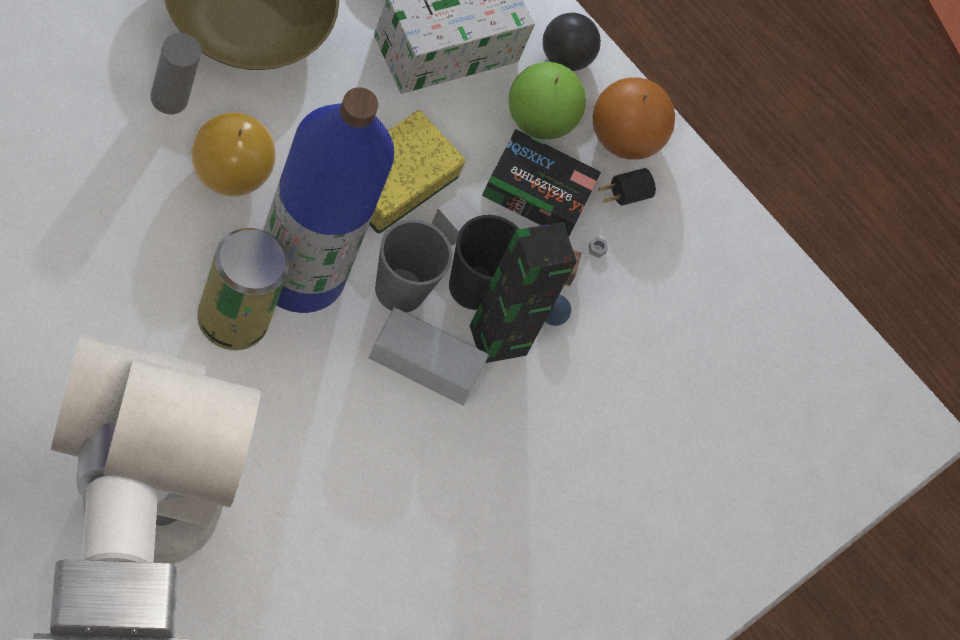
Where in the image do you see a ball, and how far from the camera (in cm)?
(559, 312), 286.9 cm

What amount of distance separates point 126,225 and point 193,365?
470 millimetres

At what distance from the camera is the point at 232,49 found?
2.944 metres

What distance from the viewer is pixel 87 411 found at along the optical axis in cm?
235.4

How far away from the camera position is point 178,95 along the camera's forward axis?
2873 mm

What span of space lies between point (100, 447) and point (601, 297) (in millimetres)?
707

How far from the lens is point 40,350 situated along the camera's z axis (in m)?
2.768

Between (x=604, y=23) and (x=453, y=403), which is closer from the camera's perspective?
(x=453, y=403)

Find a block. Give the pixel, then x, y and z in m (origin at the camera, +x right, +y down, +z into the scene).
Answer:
[454,216], at (-0.024, -0.097, 2.887)

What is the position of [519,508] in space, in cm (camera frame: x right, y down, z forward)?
(3.6, 17.1, 280.2)

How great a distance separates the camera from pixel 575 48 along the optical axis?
117.18 inches

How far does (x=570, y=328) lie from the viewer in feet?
9.500

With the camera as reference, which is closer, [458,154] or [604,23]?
[458,154]

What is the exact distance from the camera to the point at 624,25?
3.935 metres

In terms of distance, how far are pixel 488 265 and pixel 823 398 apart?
0.342m

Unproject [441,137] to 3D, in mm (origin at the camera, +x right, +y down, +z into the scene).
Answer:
(-36, -172, 2916)

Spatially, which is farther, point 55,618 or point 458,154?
point 458,154

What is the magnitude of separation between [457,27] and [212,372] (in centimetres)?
41.5

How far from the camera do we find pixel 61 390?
2.755 metres
